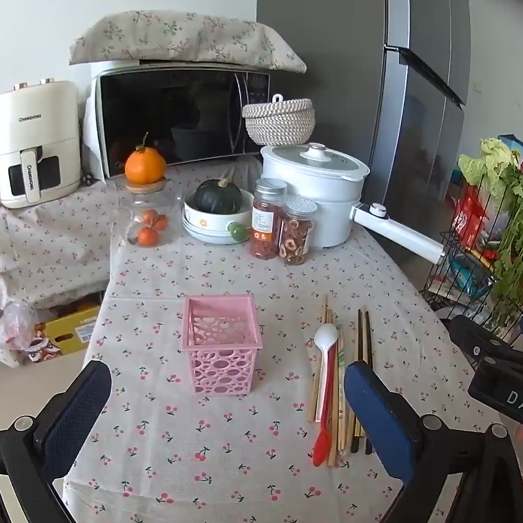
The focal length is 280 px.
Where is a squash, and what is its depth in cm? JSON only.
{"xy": [215, 196], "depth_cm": 53.3}
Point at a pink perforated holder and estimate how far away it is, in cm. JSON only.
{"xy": [220, 332], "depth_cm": 33.8}
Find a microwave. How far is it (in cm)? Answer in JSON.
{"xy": [185, 108], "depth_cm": 55.7}
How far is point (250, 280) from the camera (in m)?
0.49
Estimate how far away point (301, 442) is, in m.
0.27
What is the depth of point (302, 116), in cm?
51.3
